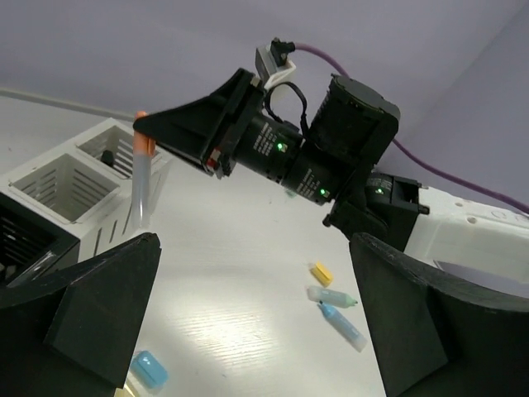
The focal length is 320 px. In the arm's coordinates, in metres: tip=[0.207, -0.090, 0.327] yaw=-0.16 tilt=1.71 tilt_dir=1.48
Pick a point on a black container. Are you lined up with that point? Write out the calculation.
Black container: pixel (16, 240)
Where the gripper would land, going straight down: below the image
Error right in the image ~ -0.169 m
Error up in the image ~ 0.117 m
Image right, in the arm's axes = (cos(yaw), sin(yaw)) = (cos(-0.16), sin(-0.16)) = (0.987, -0.159)
Image up, in the arm's axes = (-sin(yaw), cos(yaw)) = (0.159, 0.987)
Move = error right * image right + error up * image up = -0.169 * (0.987, -0.159) + 0.117 * (0.159, 0.987) = (-0.148, 0.142) m
Target = tip + move = (0.207, -0.090) + (-0.148, 0.142) = (0.059, 0.052) m
Length of the move = sqrt((-0.148)**2 + 0.142**2) = 0.205 m
Lined up (within 0.02 m)? 0.205 >= 0.02, so no
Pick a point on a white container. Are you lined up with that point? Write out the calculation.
White container: pixel (83, 178)
Where the gripper would land, going straight down: below the image
Error right in the image ~ -0.145 m
Error up in the image ~ 0.213 m
Image right, in the arm's axes = (cos(yaw), sin(yaw)) = (cos(-0.16), sin(-0.16)) = (0.987, -0.159)
Image up, in the arm's axes = (-sin(yaw), cos(yaw)) = (0.159, 0.987)
Move = error right * image right + error up * image up = -0.145 * (0.987, -0.159) + 0.213 * (0.159, 0.987) = (-0.109, 0.233) m
Target = tip + move = (0.207, -0.090) + (-0.109, 0.233) = (0.098, 0.143) m
Length of the move = sqrt((-0.109)**2 + 0.233**2) = 0.257 m
Lined up (within 0.02 m)? 0.257 >= 0.02, so no
